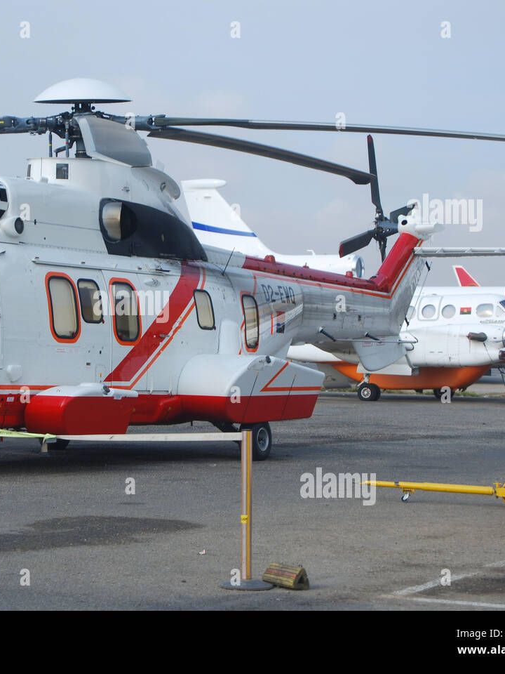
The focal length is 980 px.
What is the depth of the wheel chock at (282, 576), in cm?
658.2
